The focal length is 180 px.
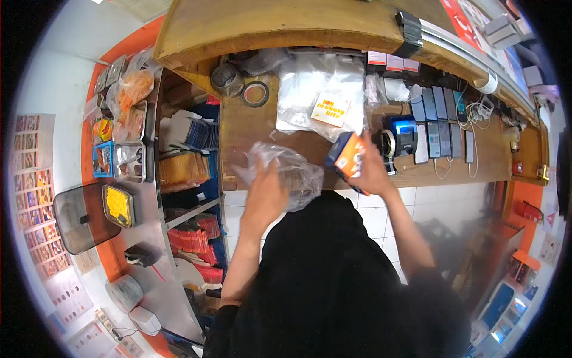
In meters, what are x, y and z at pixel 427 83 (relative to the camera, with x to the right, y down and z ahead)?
(0.634, -0.423, 0.596)

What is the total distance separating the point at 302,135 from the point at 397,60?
19.26 inches

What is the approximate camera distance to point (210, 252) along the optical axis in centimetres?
140.5

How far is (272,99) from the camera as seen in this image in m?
0.652

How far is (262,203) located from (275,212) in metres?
0.034

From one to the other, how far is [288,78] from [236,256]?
57.7 cm

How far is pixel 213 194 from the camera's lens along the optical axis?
1460 millimetres

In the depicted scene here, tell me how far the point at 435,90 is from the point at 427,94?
0.217 feet

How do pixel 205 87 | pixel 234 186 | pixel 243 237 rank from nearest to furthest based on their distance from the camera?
1. pixel 243 237
2. pixel 205 87
3. pixel 234 186

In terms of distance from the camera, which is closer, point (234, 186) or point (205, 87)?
point (205, 87)

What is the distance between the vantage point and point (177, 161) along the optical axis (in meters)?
1.104

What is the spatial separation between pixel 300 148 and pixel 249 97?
276 mm

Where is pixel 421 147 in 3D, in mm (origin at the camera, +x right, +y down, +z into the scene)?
(553, -115, 630)

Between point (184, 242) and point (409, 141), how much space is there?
1.483 m

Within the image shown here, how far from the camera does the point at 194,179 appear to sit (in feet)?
3.844

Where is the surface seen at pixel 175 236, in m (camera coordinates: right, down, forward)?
(-0.866, 0.467, 1.129)

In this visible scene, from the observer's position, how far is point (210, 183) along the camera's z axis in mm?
1426

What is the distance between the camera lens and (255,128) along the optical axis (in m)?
0.670

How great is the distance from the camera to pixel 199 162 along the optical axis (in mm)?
1266

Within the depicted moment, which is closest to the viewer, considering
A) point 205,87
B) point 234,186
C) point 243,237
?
point 243,237

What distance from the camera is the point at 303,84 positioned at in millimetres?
592
